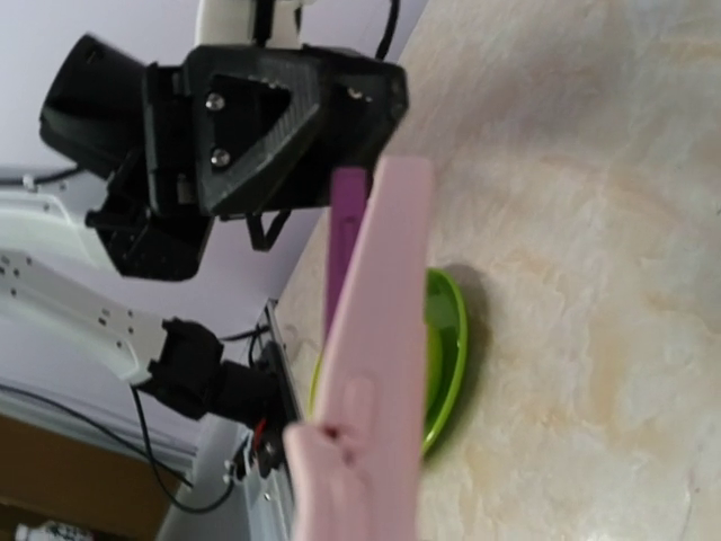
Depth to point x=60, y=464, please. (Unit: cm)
83.1 cm

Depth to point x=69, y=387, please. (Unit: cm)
79.4 cm

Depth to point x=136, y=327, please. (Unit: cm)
53.3 cm

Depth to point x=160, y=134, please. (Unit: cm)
21.7 cm

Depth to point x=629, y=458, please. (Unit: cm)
21.4 cm

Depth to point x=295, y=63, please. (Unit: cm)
16.8 cm

